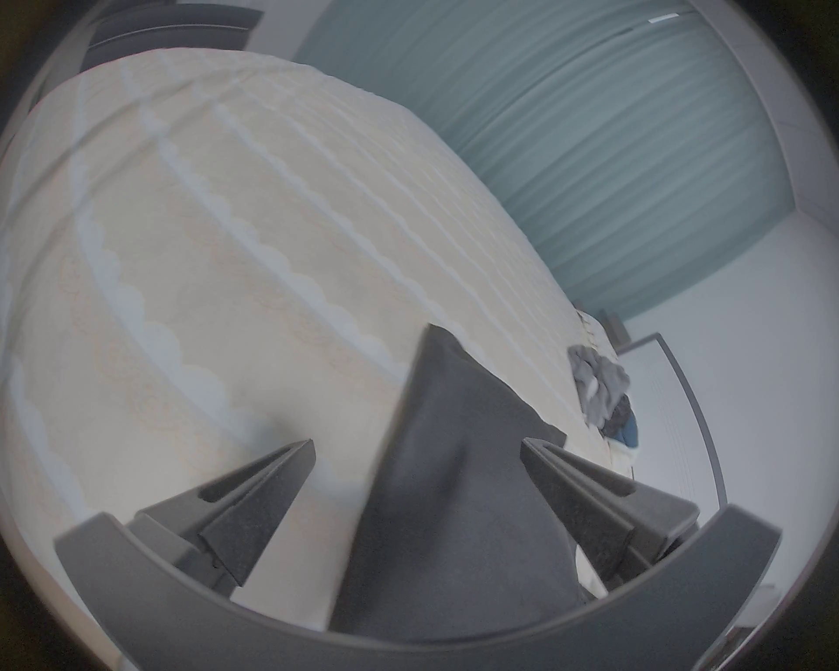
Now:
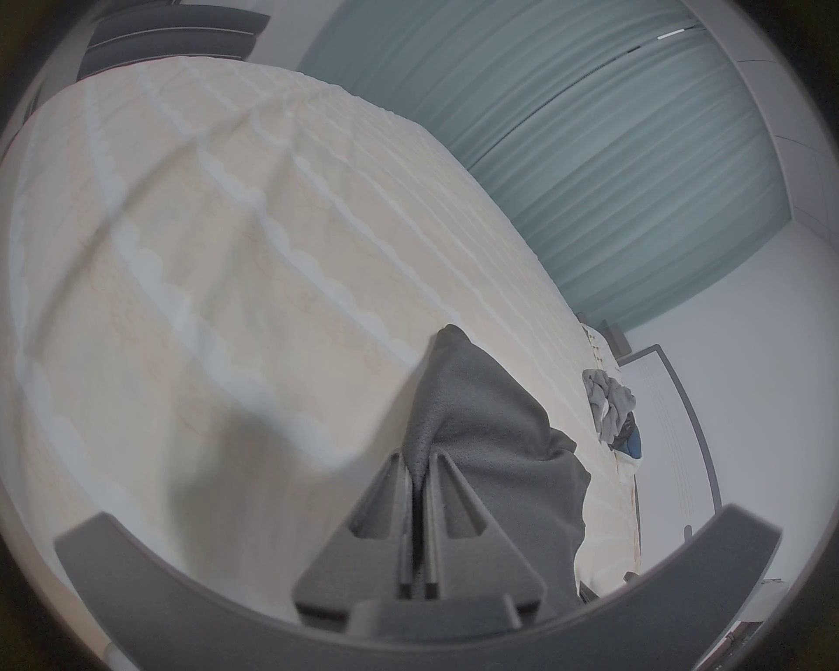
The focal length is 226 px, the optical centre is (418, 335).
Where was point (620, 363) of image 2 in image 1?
[618, 352]
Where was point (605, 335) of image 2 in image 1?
[603, 323]
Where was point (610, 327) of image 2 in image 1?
[608, 317]
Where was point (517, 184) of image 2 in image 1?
[507, 165]
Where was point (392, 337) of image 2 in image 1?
[240, 216]
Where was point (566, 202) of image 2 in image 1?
[559, 183]
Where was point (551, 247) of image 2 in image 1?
[545, 231]
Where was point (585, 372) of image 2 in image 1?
[571, 348]
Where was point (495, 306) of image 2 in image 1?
[427, 235]
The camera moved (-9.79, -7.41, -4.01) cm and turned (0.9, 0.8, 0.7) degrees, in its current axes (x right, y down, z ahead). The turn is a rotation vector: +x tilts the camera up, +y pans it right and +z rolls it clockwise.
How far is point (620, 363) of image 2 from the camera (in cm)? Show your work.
Match in image 1: (618, 352)
Lens distortion: too large to triangulate
Depth ~ 127.5 cm
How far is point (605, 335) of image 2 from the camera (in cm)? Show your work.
Match in image 1: (603, 323)
Lens distortion: too large to triangulate
Depth ~ 145.0 cm
